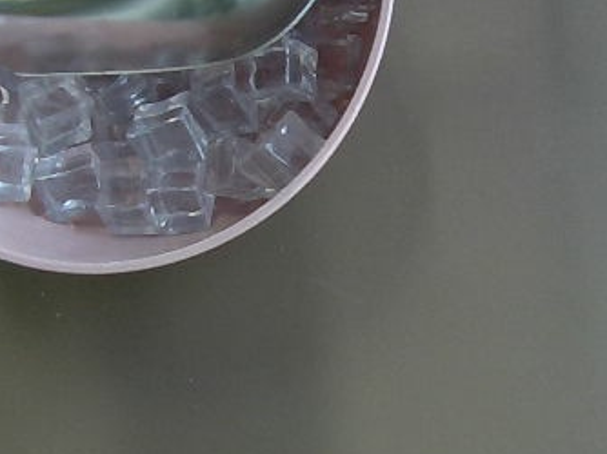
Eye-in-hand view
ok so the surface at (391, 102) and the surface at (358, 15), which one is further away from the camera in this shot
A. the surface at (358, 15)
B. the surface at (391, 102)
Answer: B
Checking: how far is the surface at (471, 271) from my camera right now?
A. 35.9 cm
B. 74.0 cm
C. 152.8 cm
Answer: A
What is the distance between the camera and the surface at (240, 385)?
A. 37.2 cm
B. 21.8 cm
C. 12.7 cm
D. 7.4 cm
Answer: A
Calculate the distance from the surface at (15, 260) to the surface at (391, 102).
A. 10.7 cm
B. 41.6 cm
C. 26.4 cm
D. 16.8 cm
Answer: D
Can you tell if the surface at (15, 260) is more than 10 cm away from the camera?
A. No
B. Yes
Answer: B
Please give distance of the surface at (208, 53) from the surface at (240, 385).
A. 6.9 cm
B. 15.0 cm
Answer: B
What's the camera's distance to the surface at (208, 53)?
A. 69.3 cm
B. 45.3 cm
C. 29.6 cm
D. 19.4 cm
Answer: C
